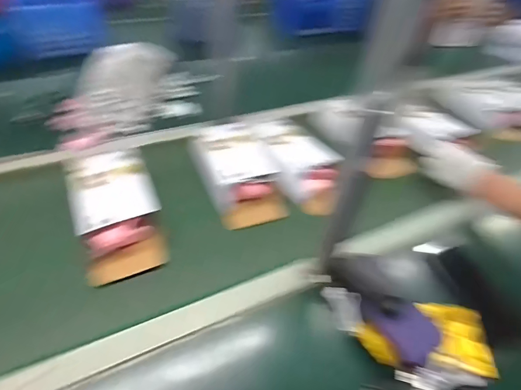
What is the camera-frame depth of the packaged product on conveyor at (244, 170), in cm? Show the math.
Opposite edges: (215, 125), (262, 224)
Real size across the line of sight ≈ 21.2 cm
Size in the image = √((262 − 215)² + (224 − 125)²) = 110 px
Focal length ≈ 330 px
Distance from the camera = focal length × real size / size in the image = 330 × 21.2 / 110 = 63.6 cm
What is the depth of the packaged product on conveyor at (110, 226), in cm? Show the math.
Opposite edges: (104, 153), (129, 277)
Real size across the line of sight ≈ 20.9 cm
Size in the image = √((129 − 104)² + (277 − 153)²) = 126 px
Distance from the camera = focal length × real size / size in the image = 330 × 20.9 / 126 = 54.7 cm
